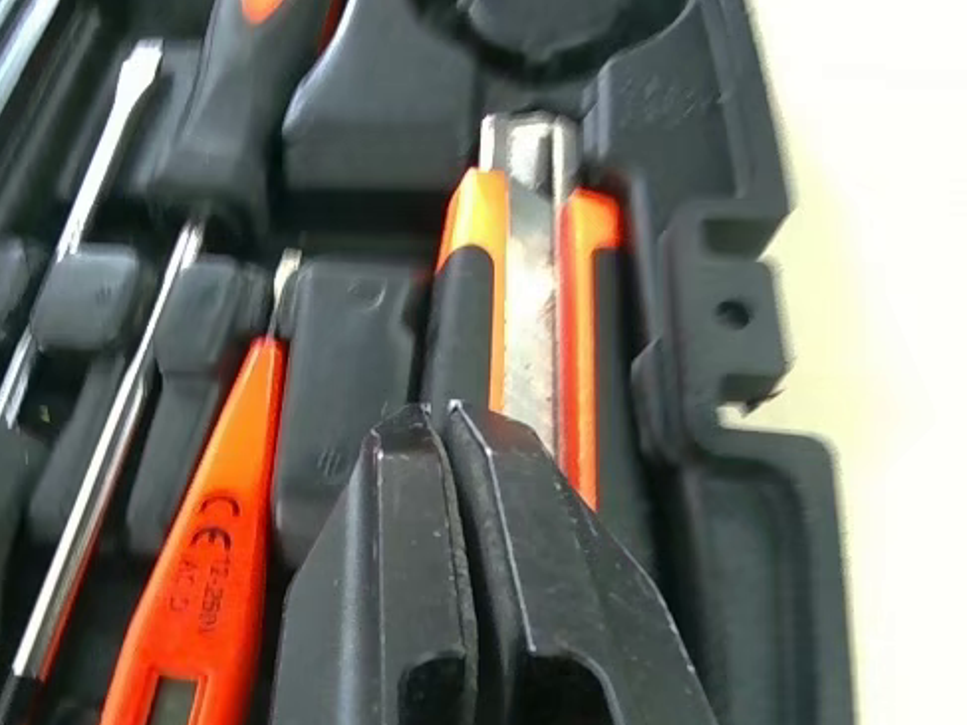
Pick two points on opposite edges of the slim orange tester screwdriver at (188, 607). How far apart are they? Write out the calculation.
Actual size ≈ 1.7 cm
Endpoints: (144, 595), (262, 629)
Apparent size = sqrt((262 - 144)^2 + (629 - 595)^2) = 123 px
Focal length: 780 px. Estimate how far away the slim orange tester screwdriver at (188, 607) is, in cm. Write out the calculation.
Distance from the camera = focal length * actual size / apparent size = 780 * 1.7 / 123 = 10.8 cm
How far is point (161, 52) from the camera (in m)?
0.171
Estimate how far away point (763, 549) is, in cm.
9.5
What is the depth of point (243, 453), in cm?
11.4
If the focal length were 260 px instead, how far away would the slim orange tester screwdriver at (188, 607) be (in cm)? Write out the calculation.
Distance from the camera = focal length * actual size / apparent size = 260 * 1.7 / 123 = 3.6 cm
